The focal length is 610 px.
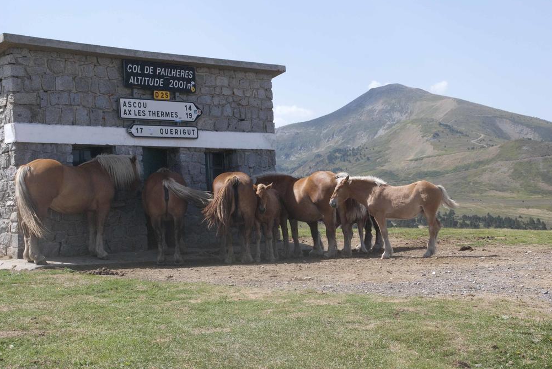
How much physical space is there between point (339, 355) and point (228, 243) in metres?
6.43

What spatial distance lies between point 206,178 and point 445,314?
30.2ft

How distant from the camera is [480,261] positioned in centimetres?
1084

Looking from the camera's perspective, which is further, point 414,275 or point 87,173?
point 87,173

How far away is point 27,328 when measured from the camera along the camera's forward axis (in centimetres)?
607

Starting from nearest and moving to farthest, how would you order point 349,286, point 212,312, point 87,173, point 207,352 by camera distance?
1. point 207,352
2. point 212,312
3. point 349,286
4. point 87,173

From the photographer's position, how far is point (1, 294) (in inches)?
306

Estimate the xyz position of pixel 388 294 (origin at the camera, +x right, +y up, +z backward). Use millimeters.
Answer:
(1429, -1405, -7771)

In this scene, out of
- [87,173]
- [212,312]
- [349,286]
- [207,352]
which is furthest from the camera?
[87,173]

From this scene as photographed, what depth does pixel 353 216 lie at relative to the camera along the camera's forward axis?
1304 centimetres

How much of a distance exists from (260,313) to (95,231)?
655 centimetres

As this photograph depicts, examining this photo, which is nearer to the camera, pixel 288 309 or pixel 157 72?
pixel 288 309

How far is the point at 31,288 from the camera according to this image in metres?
8.26

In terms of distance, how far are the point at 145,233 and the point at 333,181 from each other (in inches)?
168

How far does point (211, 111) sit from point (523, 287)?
8.66 m

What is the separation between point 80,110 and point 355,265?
21.0 ft

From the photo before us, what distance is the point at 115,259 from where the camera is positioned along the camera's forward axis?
39.6ft

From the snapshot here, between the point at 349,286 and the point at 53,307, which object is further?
the point at 349,286

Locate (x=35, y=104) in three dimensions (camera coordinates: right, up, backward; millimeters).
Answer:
(-4717, 1570, -11981)

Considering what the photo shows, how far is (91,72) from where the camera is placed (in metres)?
12.7

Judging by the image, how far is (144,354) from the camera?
213 inches

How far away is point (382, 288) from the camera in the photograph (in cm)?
825

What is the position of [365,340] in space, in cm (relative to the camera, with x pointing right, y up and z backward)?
(86, -151, -589)
